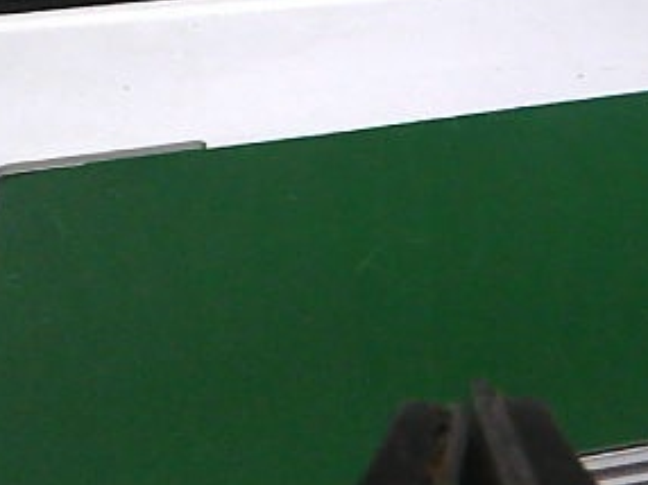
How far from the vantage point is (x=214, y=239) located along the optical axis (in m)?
0.39

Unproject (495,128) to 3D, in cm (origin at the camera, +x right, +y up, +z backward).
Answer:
(6.4, 4.3, -41.1)

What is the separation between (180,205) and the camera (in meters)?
0.40

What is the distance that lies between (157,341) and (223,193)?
65 millimetres

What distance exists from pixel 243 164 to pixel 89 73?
17.8cm

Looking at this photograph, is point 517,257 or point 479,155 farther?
point 479,155

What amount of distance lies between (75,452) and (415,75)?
0.881ft

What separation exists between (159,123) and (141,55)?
0.168 feet

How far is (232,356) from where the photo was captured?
357mm

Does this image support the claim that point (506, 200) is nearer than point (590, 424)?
No

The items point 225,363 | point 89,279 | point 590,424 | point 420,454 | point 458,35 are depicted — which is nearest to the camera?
point 420,454

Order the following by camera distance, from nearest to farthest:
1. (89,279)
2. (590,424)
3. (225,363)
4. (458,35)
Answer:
(590,424), (225,363), (89,279), (458,35)

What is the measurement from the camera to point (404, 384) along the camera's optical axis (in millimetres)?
344

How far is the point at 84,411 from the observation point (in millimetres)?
349

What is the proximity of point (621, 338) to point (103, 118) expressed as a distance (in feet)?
0.94

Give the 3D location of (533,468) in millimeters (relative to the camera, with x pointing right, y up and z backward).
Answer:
(19, -20, -98)

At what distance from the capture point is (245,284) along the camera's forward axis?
0.38 metres

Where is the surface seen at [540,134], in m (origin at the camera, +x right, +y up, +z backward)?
(0.080, 0.040, -0.406)

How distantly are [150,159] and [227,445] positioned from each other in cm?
12.5

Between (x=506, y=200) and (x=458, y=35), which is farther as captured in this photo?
(x=458, y=35)

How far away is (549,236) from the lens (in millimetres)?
376

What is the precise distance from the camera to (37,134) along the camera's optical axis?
1.747ft

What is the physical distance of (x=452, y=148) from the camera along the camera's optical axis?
40.6cm
